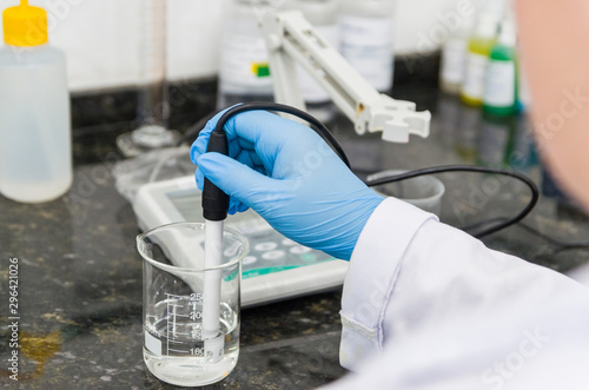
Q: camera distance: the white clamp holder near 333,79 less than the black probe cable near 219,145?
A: no
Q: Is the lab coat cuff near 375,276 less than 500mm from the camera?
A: no
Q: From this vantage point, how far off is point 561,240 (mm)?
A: roughly 1157mm
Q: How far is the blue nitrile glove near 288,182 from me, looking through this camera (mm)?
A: roughly 912mm
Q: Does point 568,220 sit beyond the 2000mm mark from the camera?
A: no
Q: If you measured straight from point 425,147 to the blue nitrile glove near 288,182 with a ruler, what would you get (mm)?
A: roughly 489mm
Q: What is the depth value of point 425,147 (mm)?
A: roughly 1374mm
